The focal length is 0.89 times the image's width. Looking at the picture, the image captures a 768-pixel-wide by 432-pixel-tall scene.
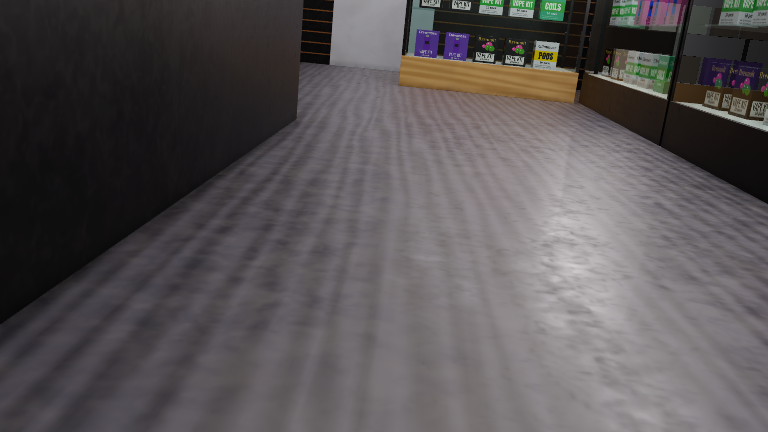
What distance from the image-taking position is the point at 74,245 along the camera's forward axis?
0.878 m

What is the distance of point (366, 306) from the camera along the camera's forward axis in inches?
34.51

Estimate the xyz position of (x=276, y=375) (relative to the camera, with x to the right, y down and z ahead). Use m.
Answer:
(-0.108, 0.161, 0.690)

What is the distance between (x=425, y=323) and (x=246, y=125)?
0.984m

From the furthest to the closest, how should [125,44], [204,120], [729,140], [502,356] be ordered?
1. [729,140]
2. [204,120]
3. [125,44]
4. [502,356]

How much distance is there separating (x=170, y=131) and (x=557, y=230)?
0.729 metres

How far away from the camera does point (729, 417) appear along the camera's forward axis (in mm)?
695

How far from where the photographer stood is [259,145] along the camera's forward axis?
183.4 centimetres

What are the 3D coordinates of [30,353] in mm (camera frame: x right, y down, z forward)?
(-354, 138, 686)

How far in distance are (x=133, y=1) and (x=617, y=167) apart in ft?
4.900

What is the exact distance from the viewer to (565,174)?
1847mm

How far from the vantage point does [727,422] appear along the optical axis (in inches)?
26.96

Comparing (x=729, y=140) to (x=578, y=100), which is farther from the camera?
(x=578, y=100)

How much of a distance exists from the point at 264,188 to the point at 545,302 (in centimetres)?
67.6

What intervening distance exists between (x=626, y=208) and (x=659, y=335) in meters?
0.705

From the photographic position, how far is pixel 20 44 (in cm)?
71.5

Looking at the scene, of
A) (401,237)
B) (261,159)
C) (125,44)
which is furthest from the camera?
(261,159)

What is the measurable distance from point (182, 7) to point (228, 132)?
0.399 m

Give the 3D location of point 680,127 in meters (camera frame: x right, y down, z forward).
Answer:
(1.019, -0.304, 2.354)

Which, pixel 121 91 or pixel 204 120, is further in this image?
pixel 204 120

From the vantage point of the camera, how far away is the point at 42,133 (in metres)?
0.775

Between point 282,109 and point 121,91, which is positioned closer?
point 121,91

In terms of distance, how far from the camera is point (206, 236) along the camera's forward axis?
108.0cm
